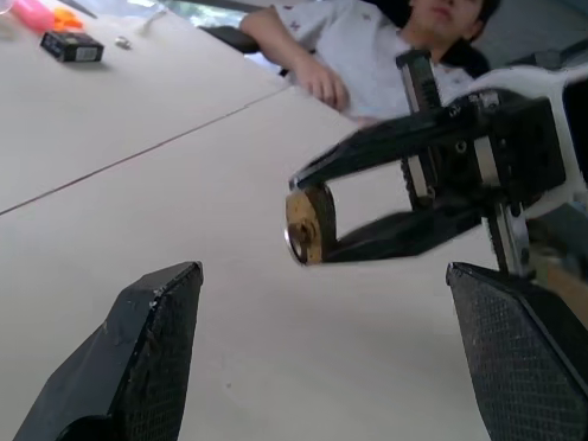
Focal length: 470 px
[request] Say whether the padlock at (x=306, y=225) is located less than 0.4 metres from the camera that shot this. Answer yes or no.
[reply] Yes.
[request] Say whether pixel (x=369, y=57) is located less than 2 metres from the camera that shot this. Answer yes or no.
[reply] Yes.
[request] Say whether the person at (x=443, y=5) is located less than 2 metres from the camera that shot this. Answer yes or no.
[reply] Yes.
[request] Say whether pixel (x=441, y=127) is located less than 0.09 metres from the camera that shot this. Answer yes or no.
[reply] No.
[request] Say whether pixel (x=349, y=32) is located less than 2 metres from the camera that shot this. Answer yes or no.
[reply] Yes.
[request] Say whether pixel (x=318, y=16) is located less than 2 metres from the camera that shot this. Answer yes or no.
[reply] Yes.
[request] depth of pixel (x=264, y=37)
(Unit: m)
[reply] 1.038 metres.
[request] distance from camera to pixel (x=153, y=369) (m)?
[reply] 0.069 metres.
